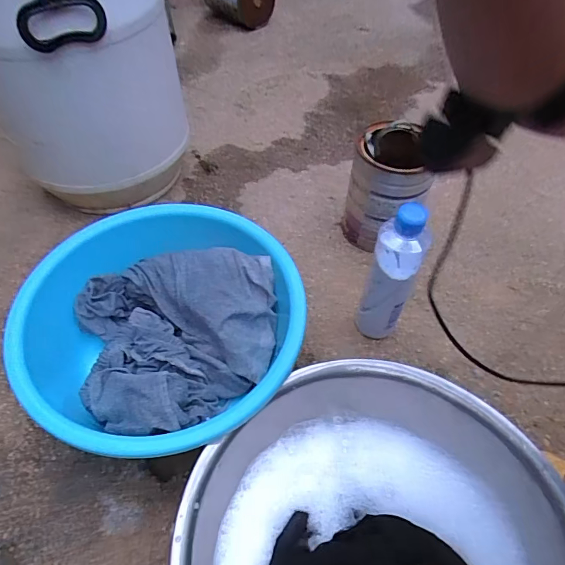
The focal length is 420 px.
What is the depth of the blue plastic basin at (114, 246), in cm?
55.2
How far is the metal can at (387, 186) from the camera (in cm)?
66.9
